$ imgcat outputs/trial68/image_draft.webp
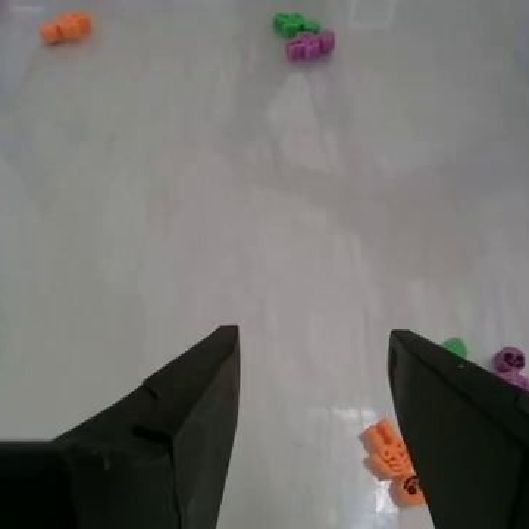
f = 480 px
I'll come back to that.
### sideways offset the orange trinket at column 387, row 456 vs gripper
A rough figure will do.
right: 4 centimetres

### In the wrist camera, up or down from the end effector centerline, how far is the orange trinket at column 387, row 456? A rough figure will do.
down: 9 centimetres

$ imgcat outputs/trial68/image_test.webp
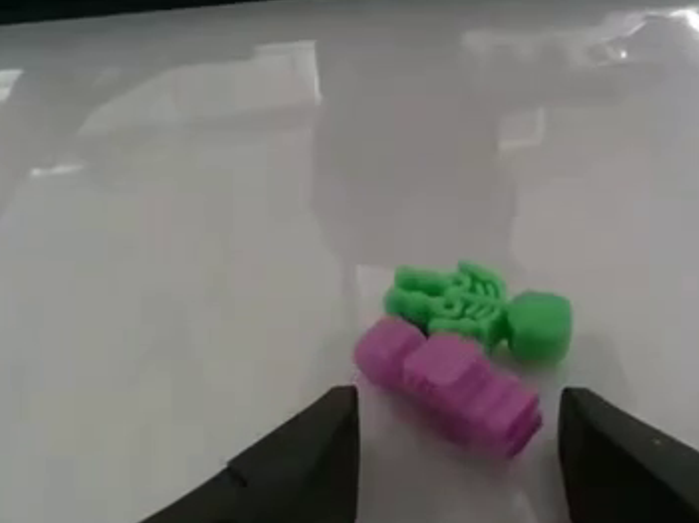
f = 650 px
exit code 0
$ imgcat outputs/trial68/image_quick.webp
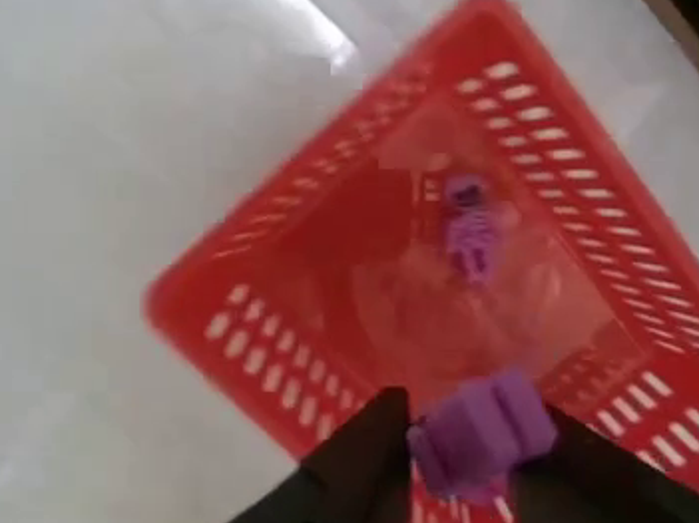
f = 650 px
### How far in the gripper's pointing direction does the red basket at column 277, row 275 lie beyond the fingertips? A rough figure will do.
about 11 centimetres

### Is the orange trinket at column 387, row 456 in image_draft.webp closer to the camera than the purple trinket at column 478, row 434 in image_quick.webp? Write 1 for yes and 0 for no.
0

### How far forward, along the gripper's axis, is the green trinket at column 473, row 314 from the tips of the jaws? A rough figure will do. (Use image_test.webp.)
about 2 centimetres

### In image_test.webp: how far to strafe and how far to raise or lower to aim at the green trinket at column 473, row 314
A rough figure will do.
right: 0 centimetres; up: 1 centimetre

